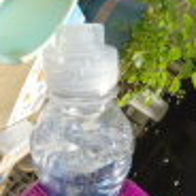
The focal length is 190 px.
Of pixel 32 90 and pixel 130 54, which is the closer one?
pixel 130 54

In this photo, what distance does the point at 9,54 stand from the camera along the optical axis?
0.400 ft

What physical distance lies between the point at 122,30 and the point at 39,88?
22.9 cm

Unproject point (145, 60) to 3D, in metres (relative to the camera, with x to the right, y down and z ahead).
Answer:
(0.086, -0.066, 0.320)

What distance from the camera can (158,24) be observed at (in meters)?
0.301

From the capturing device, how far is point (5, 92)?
0.285 m

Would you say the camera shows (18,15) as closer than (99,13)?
Yes

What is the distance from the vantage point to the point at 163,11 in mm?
300

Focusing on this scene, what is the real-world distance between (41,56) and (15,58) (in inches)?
8.64

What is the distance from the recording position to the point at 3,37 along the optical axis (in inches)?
5.36

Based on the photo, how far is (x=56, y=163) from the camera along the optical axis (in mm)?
81

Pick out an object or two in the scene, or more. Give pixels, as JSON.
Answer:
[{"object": "clear plastic water bottle", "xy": [79, 133]}, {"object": "small potted green plant", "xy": [165, 47]}]

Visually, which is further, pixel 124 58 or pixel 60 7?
pixel 124 58

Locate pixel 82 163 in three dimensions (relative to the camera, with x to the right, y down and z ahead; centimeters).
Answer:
(-0.7, 2.9, 7.9)

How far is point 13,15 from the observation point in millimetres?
149

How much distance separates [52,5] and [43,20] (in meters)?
0.016

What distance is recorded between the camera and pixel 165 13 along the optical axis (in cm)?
30.1

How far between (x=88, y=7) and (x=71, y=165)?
1.083 feet
